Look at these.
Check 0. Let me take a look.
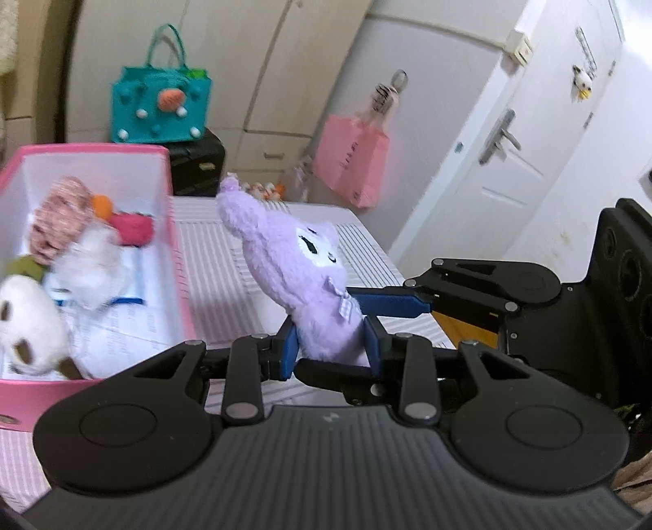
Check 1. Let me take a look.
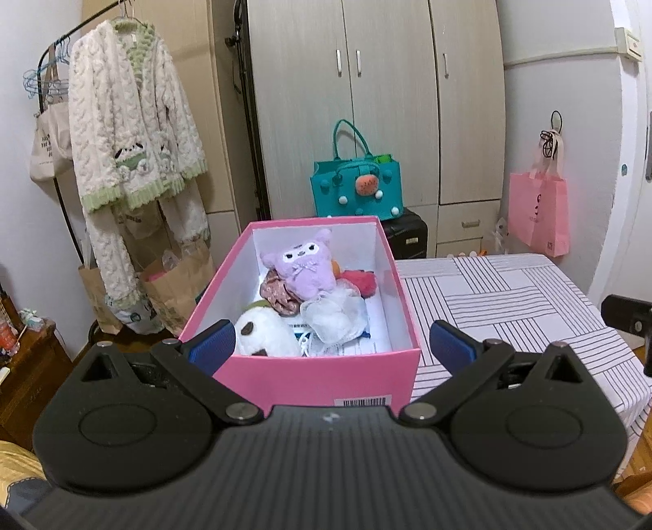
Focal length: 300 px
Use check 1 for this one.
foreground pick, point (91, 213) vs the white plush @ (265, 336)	white plush @ (265, 336)
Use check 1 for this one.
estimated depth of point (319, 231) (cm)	47
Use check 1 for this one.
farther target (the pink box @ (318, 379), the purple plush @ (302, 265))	purple plush
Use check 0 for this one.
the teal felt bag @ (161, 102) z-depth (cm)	65
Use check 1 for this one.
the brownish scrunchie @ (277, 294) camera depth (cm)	39
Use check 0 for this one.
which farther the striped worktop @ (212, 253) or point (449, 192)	point (449, 192)
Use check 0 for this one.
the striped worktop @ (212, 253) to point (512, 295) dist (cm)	34
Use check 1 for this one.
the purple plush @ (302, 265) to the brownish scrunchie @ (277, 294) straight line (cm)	5
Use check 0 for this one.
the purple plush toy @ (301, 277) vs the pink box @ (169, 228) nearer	purple plush toy
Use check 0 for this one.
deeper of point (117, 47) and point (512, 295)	point (117, 47)
